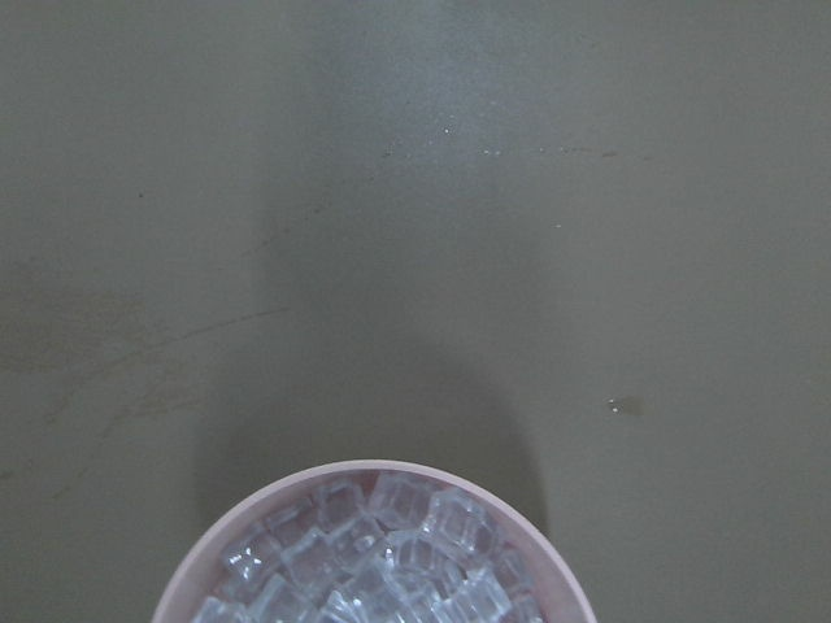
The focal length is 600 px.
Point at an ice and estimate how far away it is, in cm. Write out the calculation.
Position in the image: (399, 500)
Edges: (373, 490), (426, 511)
Apparent size = sqrt((426 - 373)^2 + (511 - 490)^2) = 57 px
Physical size: about 2.8 cm
Depth = focal length * physical size / apparent size = 600 * 2.8 / 57 = 29.5 cm
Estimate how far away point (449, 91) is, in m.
0.378
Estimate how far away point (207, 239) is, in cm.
37.1
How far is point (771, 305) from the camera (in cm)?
36.0
